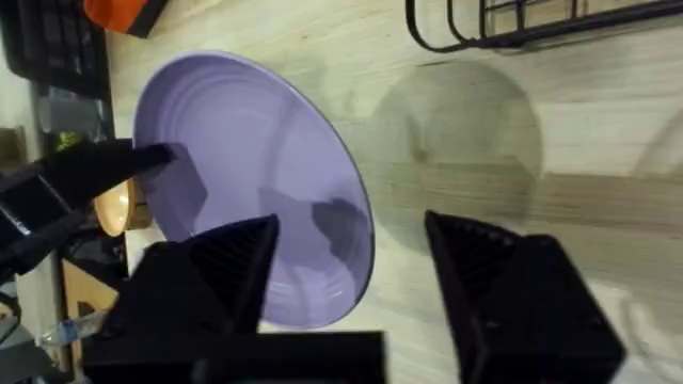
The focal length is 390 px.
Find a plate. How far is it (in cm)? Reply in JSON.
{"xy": [247, 181], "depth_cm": 25.1}
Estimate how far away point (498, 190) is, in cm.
33.4
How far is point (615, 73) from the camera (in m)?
0.27
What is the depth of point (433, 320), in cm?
39.0
